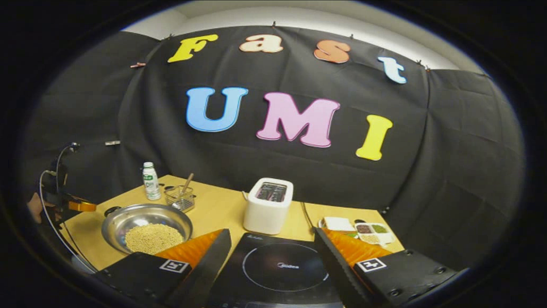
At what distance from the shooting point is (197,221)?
0.469m

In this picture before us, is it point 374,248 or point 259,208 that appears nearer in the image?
point 374,248

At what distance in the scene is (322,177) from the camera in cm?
79.0

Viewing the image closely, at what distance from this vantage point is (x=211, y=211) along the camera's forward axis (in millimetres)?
551

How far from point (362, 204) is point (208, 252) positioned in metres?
0.945

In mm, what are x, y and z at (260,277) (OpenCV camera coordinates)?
(-26, 279, 228)

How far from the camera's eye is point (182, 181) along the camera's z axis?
81.9 centimetres

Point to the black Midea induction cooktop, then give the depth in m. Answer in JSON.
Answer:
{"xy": [277, 280], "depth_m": 0.225}

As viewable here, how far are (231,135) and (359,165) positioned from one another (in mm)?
682

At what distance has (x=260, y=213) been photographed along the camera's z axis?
405mm

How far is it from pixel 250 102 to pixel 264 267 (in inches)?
30.01

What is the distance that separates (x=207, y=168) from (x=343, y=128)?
2.520 feet

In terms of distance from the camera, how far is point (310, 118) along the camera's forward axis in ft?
2.422

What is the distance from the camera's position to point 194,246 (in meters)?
0.091

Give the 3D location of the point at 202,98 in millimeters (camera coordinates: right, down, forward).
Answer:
(-390, -370, 780)

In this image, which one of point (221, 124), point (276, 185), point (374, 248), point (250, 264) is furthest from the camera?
point (221, 124)

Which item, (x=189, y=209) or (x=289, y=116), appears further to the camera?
(x=289, y=116)

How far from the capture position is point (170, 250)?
76 millimetres
